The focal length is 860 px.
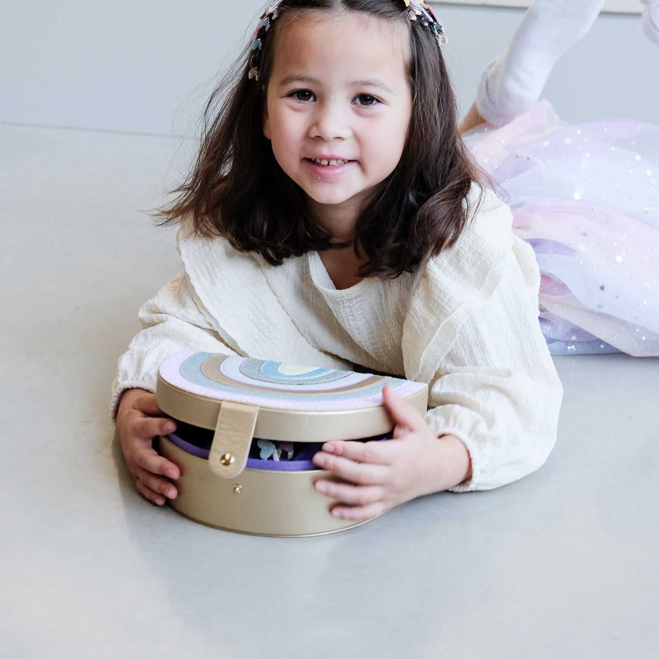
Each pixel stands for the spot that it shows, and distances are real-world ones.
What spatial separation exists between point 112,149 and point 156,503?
1928 millimetres

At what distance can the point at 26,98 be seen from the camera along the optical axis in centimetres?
279

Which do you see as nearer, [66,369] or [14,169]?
[66,369]

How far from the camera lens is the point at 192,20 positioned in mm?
2657

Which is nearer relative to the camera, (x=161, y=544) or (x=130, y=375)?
(x=161, y=544)

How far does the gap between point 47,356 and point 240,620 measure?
58 cm

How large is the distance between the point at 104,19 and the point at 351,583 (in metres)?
2.45

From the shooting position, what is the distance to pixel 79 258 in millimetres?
1485

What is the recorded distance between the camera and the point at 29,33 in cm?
273

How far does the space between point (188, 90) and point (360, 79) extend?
2033 mm

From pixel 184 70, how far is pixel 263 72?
1.93 m

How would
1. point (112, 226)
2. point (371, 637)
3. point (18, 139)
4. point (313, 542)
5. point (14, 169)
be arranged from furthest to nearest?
point (18, 139) → point (14, 169) → point (112, 226) → point (313, 542) → point (371, 637)

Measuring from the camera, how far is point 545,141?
136 centimetres

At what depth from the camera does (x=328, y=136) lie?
0.82 metres

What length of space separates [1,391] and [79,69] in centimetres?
204

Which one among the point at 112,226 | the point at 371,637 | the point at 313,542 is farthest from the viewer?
the point at 112,226

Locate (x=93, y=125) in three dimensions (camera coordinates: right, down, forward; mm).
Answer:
(-773, -670, 2807)

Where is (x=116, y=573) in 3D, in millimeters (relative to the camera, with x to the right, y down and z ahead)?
(-168, 192, 673)

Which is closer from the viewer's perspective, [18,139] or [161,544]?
[161,544]

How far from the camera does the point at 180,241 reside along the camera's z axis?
982 mm

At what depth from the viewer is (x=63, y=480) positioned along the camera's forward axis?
804mm

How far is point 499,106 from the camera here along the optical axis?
1.57 metres

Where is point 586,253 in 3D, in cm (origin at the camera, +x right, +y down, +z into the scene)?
(35, -10, 115)
